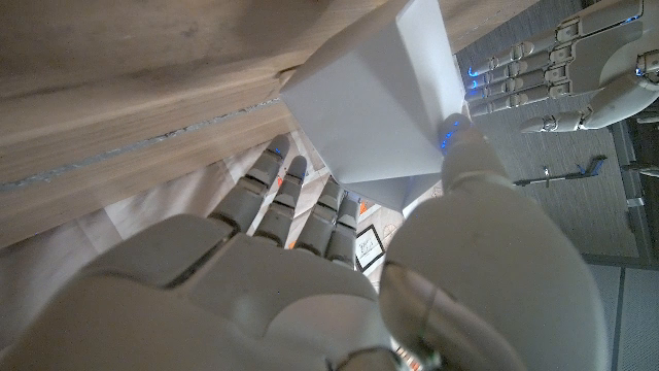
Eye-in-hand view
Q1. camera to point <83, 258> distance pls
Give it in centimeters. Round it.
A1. 38 centimetres

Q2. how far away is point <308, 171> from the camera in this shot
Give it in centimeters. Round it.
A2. 60 centimetres

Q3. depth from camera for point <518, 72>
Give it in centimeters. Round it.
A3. 31 centimetres

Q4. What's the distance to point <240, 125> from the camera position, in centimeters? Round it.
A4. 33 centimetres

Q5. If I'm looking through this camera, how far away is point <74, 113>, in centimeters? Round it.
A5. 14 centimetres

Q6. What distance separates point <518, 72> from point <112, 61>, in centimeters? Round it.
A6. 42 centimetres

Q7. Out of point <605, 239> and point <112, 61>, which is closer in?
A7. Point <112, 61>

